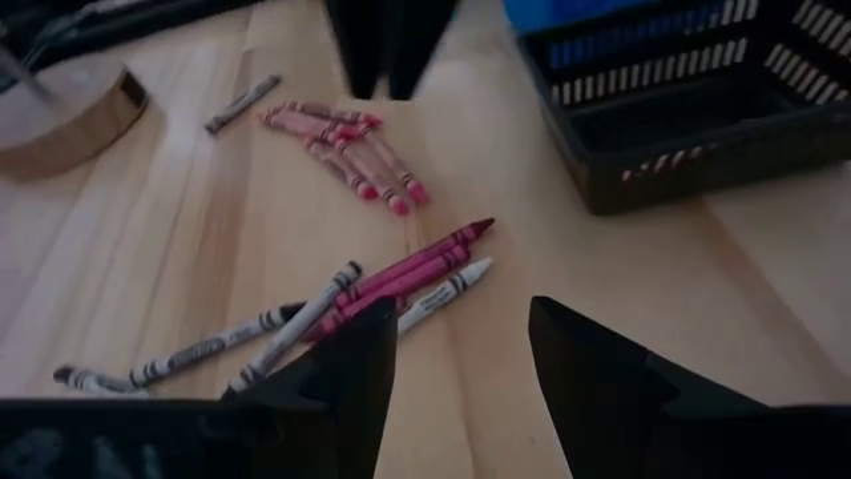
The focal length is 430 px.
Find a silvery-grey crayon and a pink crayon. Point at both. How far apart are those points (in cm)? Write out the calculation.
Silvery-grey crayon: pixel (161, 367), depth ≈ 20.8 cm
Pink crayon: pixel (386, 190), depth ≈ 25.3 cm
Offset in the image plane ≈ 13.9 cm
Depth offset = 25.3 − 20.8 = 4.5 cm
Straight-line distance = √(offset in the image plane² + depth offset²) = √(13.9² + 4.5²) = 14.6 cm
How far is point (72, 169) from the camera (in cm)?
35.5
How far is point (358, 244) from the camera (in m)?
0.24
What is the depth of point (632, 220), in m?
0.21
